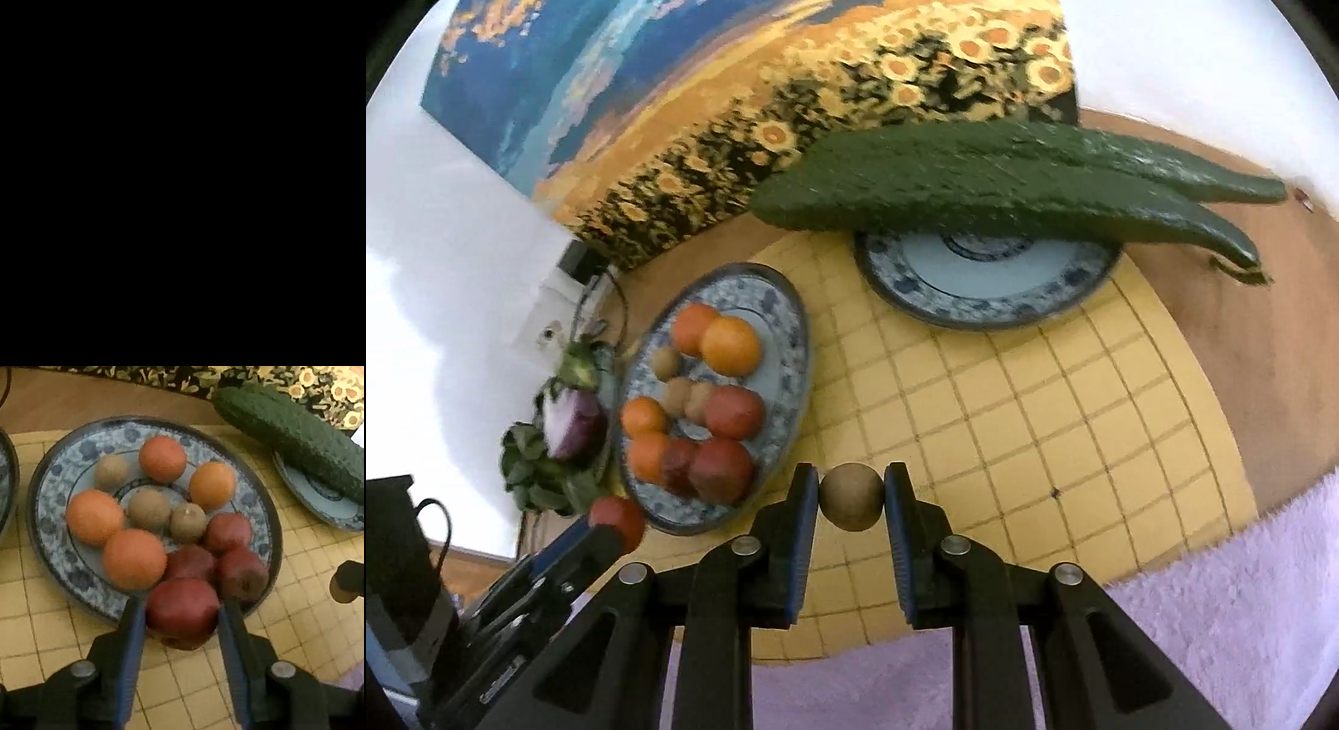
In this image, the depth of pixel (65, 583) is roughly 159 millimeters.
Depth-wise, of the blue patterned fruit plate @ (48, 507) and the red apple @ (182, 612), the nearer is the red apple.
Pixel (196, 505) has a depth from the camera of 202 millimeters.
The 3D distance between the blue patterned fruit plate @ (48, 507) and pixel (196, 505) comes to 95 millimeters.
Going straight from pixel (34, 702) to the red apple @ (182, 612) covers 65 millimeters.
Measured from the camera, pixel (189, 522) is 195 millimeters away.
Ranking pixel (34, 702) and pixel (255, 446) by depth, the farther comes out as pixel (255, 446).
